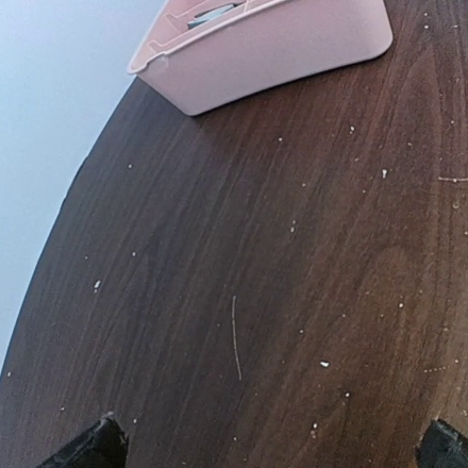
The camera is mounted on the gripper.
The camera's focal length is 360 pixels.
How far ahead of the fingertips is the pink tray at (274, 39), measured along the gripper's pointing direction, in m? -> 0.229 meters
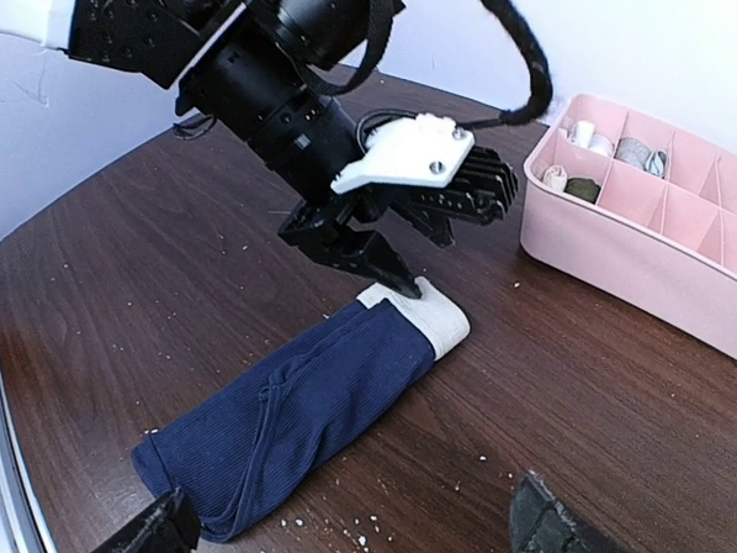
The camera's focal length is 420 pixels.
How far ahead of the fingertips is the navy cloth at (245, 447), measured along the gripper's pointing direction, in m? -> 0.134 meters
